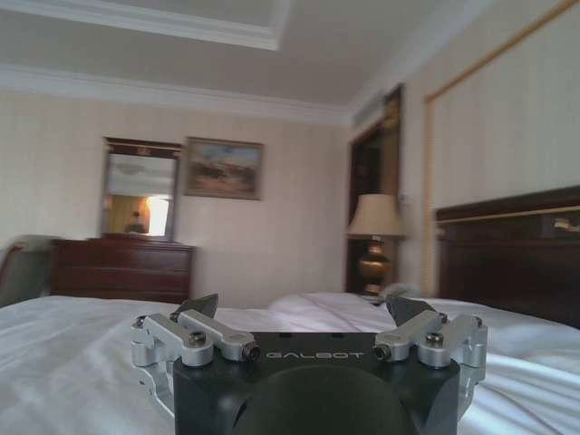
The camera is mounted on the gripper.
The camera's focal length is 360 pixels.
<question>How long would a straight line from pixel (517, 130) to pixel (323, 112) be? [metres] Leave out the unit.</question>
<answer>2.46</answer>
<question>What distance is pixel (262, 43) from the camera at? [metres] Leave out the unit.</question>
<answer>2.80</answer>
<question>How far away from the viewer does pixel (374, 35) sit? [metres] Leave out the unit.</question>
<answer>2.61</answer>
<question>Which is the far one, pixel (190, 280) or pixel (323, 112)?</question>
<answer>pixel (323, 112)</answer>
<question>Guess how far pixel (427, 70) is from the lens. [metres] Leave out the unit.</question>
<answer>2.47</answer>
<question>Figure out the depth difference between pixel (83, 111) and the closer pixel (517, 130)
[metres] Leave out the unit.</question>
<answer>1.76</answer>
